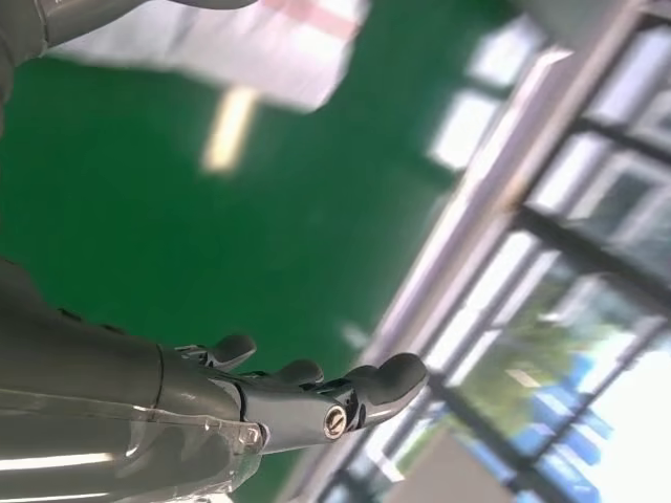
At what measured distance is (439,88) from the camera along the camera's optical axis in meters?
0.57

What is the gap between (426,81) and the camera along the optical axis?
0.54m

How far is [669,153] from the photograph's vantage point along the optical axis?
7.609 feet

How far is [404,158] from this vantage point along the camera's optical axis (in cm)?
60.8

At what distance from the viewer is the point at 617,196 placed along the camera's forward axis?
2470mm

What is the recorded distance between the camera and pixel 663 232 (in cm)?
233.4

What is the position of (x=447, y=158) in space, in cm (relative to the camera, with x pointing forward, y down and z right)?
(67.7, -13.6, 16.3)

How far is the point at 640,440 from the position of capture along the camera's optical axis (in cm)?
225.7

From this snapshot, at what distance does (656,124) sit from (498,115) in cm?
222.4

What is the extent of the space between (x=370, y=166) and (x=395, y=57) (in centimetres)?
13.4

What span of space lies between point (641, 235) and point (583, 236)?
0.25m

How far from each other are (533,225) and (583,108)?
0.69 m

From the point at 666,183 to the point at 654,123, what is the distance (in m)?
0.32

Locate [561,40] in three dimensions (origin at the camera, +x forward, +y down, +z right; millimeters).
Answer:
(618, -280, 298)

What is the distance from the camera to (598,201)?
2.52 m

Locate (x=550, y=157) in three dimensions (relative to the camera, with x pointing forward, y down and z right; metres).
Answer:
(2.625, -0.529, 1.210)

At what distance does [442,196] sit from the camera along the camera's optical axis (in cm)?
73.7

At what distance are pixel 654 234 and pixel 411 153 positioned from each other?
90.48 inches
